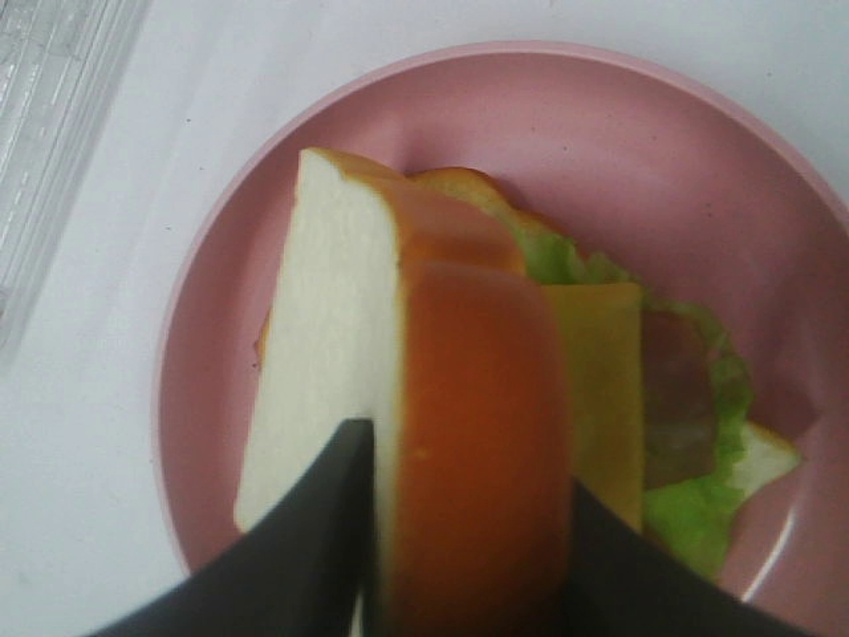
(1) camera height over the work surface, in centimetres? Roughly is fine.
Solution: 20 centimeters.
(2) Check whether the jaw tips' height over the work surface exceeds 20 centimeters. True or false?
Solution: False.
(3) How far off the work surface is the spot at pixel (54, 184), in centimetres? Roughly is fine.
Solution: 0 centimeters.
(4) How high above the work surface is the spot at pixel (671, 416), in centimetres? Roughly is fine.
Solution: 3 centimeters.
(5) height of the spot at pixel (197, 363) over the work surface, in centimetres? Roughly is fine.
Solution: 2 centimeters.
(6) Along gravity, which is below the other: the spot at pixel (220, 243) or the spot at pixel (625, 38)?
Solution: The spot at pixel (625, 38).
